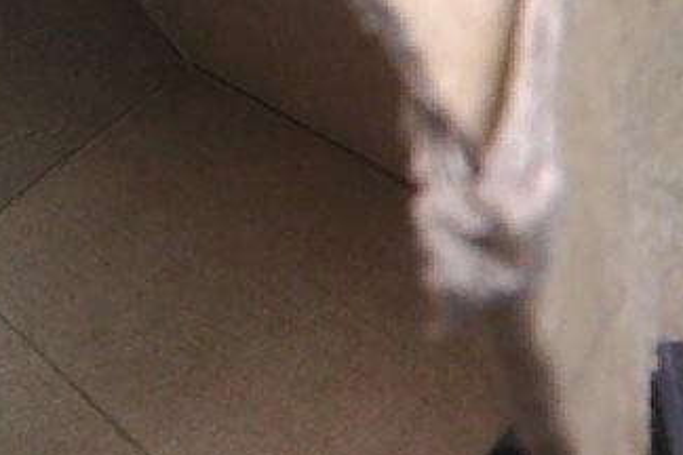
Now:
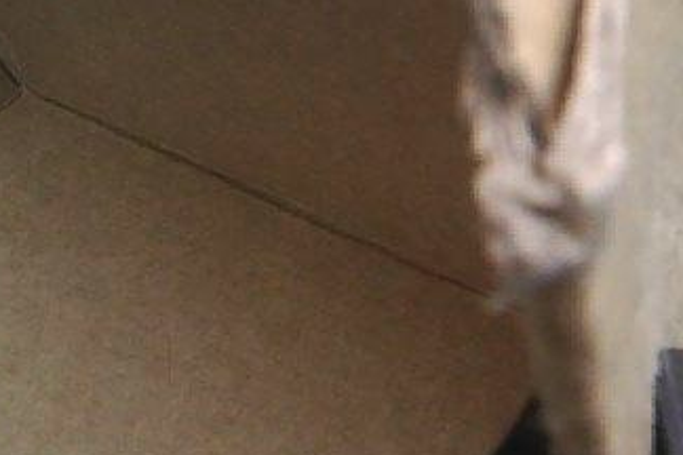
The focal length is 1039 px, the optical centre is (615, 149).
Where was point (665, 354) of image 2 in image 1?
moved
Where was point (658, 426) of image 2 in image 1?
on the gripper
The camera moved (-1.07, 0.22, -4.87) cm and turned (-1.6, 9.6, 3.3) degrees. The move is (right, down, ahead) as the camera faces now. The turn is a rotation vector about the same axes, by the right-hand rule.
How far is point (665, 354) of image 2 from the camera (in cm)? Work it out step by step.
In image 1: it moved, so can't triangulate
Depth by eye ≈ 11.3 cm
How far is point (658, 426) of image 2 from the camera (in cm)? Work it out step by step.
In image 1: it moves with the camera, so can't triangulate
Depth by eye ≈ 10.0 cm
